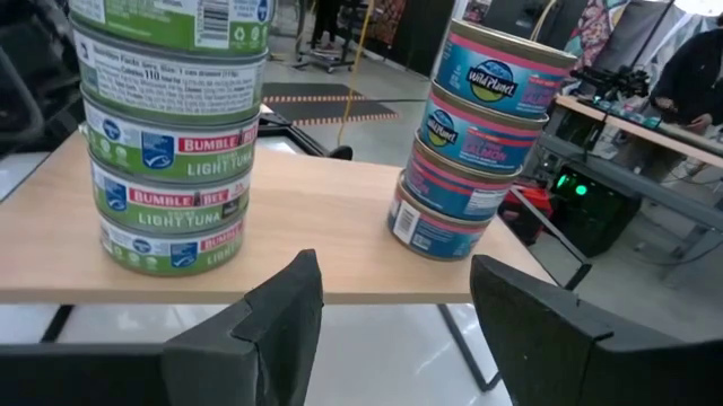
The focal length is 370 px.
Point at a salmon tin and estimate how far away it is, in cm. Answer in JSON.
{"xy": [503, 71], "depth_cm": 21.7}
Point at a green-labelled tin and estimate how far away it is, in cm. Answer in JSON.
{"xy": [209, 27], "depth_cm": 14.0}
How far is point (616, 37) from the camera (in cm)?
373.6
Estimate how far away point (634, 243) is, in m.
2.674
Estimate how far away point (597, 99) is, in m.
2.621
